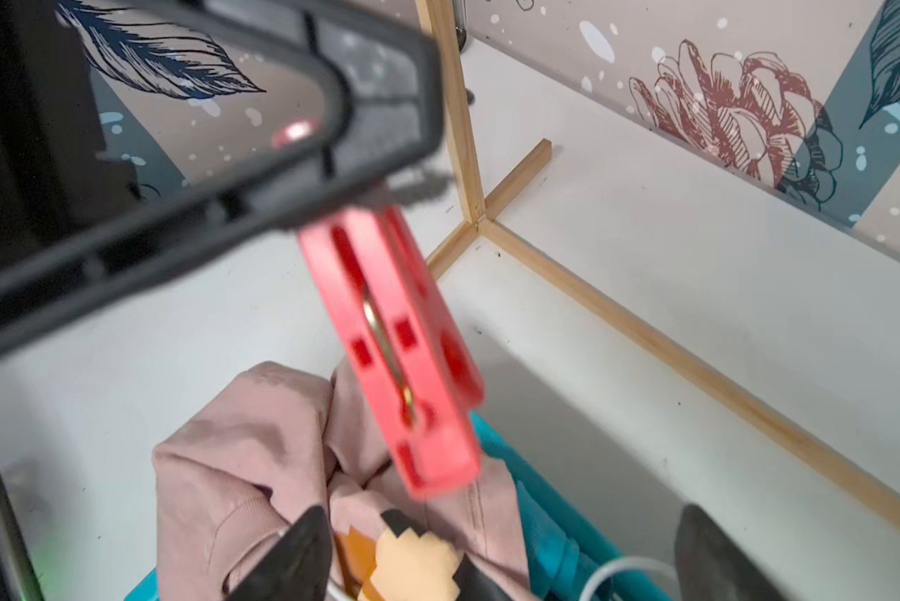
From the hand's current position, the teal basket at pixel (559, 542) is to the right.
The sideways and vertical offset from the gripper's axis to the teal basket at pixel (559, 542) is 0.029 m right and 0.134 m down.
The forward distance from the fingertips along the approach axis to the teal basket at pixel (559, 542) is 0.088 m.
